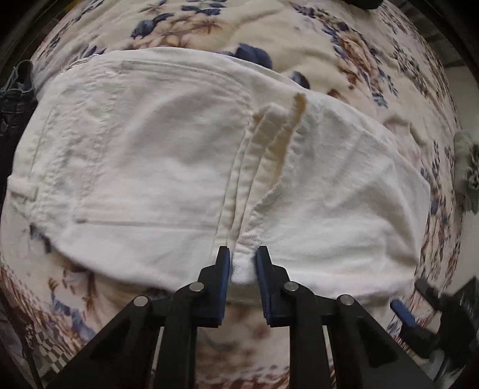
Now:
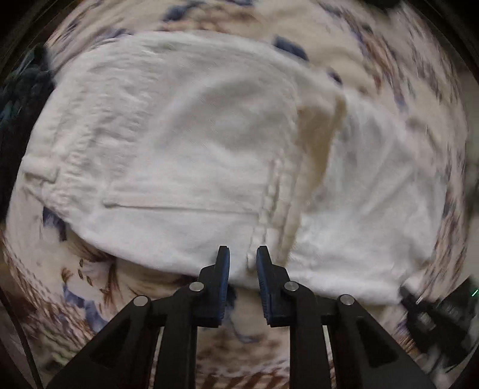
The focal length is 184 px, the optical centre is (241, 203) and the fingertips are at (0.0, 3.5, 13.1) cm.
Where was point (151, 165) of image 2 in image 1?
[113, 184]
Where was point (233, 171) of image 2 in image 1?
[189, 186]
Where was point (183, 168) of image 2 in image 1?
[142, 185]
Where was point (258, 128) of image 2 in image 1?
[213, 141]
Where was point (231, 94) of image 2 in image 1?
[186, 109]
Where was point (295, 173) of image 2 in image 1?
[250, 183]
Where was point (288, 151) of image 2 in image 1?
[244, 162]
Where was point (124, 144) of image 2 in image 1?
[90, 164]
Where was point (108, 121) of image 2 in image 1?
[76, 143]
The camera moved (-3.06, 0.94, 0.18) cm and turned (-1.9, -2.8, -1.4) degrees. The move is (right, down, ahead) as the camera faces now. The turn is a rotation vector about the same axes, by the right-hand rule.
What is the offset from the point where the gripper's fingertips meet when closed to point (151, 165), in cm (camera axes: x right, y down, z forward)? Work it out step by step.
In image 1: (113, 184)
Lens distortion: too large to triangulate
Estimated depth ≈ 13.3 cm
Right of the camera ≈ -7.3 cm
Down from the camera ≈ -3.0 cm
From the fingertips = (right, down, depth) − fingertips = (-7.3, -3.0, 13.3) − (0.0, 3.5, 13.1) = (-7.3, -6.5, 0.2) cm
Between the fingers? no
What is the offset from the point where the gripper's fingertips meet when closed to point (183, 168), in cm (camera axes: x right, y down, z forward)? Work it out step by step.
In image 1: (142, 185)
Lens distortion: too large to triangulate
Estimated depth ≈ 13.7 cm
Right of the camera ≈ -4.6 cm
Down from the camera ≈ -2.8 cm
From the fingertips = (right, down, depth) − fingertips = (-4.6, -2.8, 13.7) − (0.0, 3.5, 13.1) = (-4.6, -6.3, 0.6) cm
Between the fingers? no
